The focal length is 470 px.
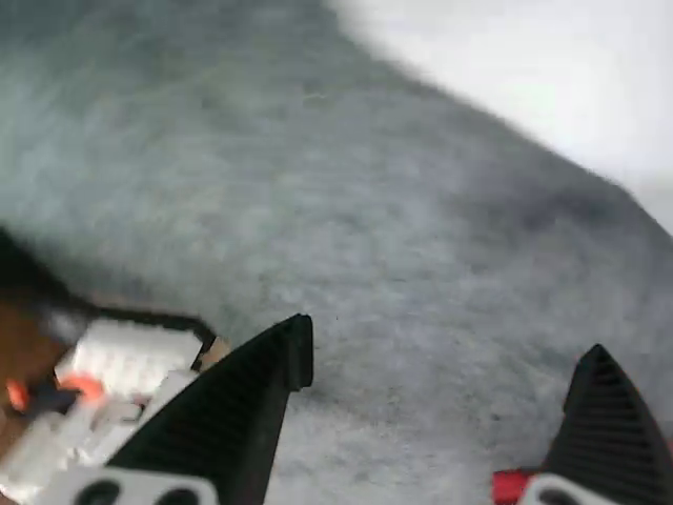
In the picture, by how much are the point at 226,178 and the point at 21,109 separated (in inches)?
3.01

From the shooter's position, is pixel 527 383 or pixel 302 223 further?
pixel 527 383

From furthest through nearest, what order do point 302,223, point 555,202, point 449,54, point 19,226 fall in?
point 19,226 → point 302,223 → point 555,202 → point 449,54

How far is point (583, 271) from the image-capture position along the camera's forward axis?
0.562 ft

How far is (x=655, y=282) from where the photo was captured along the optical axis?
0.553 ft

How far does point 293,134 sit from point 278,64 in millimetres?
22

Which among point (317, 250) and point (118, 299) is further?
point (118, 299)

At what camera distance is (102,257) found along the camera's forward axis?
0.688 ft

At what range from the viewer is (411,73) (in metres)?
0.14

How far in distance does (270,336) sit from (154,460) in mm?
44

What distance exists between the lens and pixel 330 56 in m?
0.14

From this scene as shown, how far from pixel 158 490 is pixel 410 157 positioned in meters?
0.12

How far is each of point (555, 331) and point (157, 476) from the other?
16.4cm

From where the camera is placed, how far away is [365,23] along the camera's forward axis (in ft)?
0.43

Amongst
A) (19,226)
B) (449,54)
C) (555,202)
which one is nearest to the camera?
(449,54)

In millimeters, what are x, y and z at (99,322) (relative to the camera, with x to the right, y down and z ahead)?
(-122, 34, 235)

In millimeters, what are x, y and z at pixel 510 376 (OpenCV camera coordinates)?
(73, 55, 212)

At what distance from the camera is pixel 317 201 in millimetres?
172

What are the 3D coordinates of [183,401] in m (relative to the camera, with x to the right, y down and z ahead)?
(-0.032, 0.029, 0.092)

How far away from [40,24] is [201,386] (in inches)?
5.09

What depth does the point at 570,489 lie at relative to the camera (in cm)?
7.0

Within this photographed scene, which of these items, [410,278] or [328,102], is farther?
[410,278]

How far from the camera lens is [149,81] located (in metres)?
0.15
